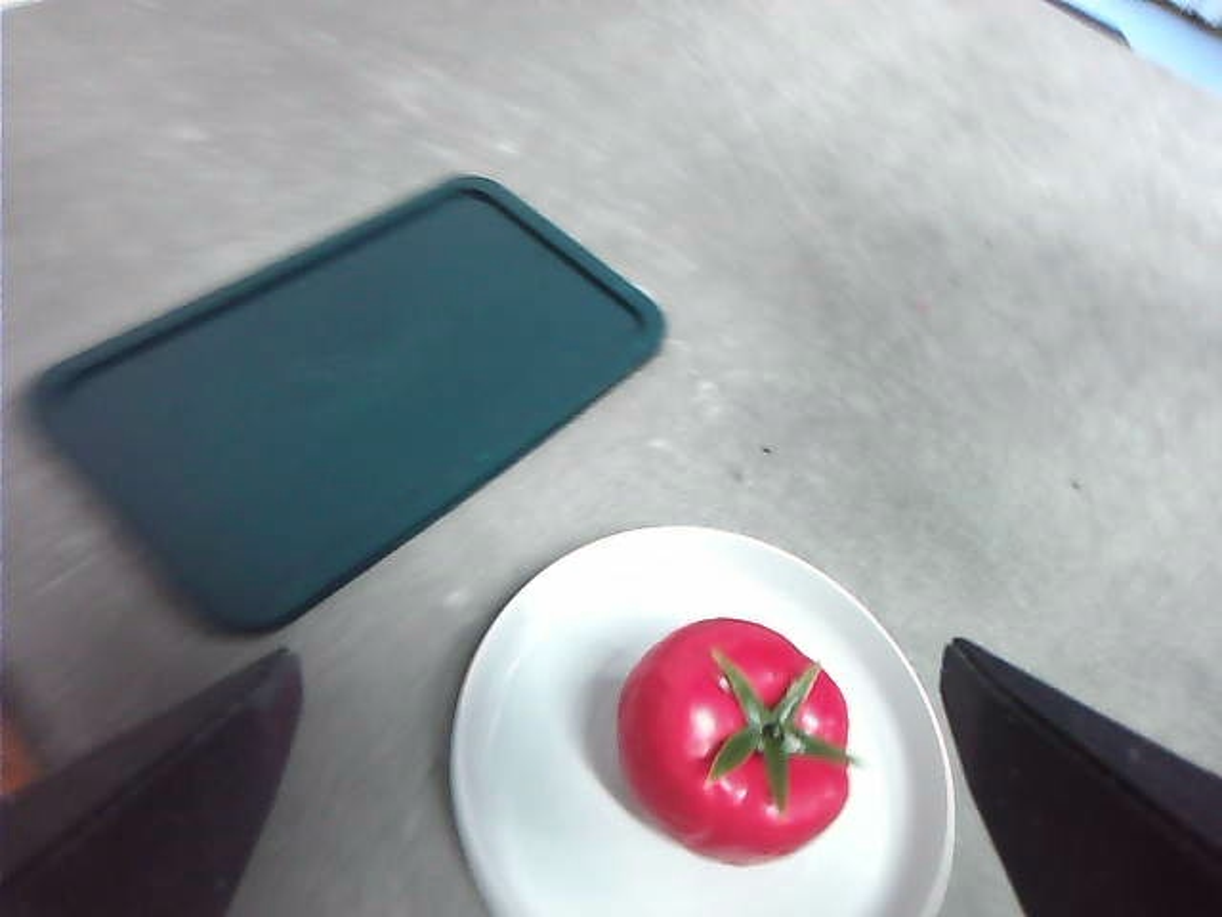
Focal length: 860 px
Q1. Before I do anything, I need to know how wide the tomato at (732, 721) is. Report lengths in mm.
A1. I'd say 77mm.

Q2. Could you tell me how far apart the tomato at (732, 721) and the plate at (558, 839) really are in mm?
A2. The distance is about 79mm.

